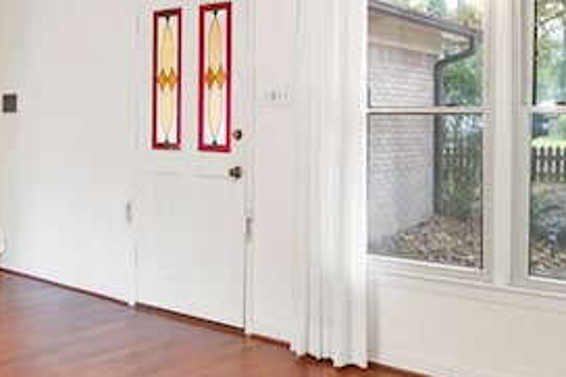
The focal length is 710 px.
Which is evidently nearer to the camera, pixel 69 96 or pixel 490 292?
pixel 490 292

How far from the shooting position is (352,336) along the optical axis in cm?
377

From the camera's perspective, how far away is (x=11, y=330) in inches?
166

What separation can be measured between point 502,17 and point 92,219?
3.21 meters

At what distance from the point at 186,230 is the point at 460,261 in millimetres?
1803

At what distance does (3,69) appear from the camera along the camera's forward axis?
5730 millimetres

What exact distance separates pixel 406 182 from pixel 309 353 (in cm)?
106

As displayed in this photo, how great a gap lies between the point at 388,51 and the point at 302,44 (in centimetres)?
46

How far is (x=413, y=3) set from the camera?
3.70m

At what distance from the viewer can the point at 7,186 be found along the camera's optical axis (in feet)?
19.1

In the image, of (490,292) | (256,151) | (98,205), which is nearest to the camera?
(490,292)

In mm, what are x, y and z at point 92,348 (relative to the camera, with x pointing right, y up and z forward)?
(-1070, -890, 3935)

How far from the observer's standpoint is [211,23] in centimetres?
438

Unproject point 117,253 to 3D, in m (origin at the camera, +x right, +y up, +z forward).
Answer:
(-1.19, -0.46, 5.03)

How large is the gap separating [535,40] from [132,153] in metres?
2.71

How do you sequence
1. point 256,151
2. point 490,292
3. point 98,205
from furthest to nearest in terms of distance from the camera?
point 98,205
point 256,151
point 490,292

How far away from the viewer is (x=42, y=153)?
548 cm

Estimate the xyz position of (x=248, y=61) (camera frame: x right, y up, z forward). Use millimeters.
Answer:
(-213, 767, 4206)

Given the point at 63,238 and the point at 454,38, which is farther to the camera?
the point at 63,238

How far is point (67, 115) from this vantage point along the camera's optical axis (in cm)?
526

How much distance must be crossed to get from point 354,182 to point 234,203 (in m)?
0.95

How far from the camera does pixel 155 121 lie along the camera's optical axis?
4.74m

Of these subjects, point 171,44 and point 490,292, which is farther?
point 171,44
